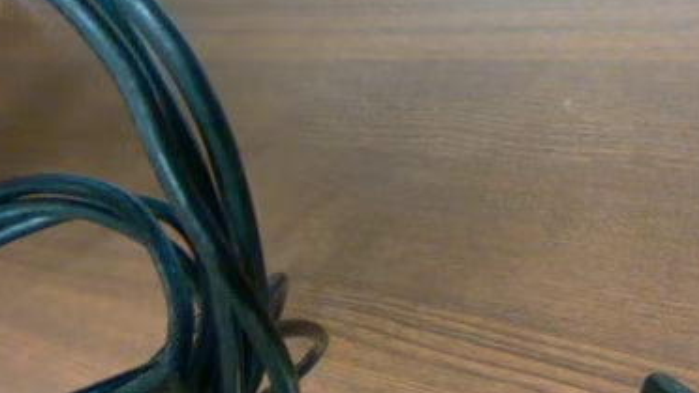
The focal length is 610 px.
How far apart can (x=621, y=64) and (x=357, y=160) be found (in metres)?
0.23

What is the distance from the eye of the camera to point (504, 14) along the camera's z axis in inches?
21.72

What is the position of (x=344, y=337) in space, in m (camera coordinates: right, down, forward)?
(-0.002, 0.099, 0.436)

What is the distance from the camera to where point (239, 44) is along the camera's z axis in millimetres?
691

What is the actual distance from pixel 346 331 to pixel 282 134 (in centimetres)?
21.8

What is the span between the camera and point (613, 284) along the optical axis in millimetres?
376

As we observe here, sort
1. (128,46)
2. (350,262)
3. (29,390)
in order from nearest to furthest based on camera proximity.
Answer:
(128,46) < (350,262) < (29,390)

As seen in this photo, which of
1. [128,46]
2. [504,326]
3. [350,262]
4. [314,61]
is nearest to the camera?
[128,46]

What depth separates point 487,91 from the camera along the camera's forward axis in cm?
50.8

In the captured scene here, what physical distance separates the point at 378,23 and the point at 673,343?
411 millimetres

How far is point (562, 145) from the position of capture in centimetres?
44.8

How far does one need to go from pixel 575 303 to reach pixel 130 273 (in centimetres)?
38.0

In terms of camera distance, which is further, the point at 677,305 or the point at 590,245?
the point at 590,245

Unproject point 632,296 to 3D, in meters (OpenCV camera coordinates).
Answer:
(0.177, 0.063, 0.367)

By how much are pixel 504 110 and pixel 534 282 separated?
0.16 meters

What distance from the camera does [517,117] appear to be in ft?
1.57

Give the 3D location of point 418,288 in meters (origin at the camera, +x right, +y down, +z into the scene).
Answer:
(0.050, 0.065, 0.433)

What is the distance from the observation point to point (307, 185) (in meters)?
0.53

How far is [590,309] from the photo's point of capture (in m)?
0.37

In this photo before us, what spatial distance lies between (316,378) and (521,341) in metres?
0.14

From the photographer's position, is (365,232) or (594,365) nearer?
(594,365)

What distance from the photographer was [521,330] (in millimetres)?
385

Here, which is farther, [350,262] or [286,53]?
[286,53]
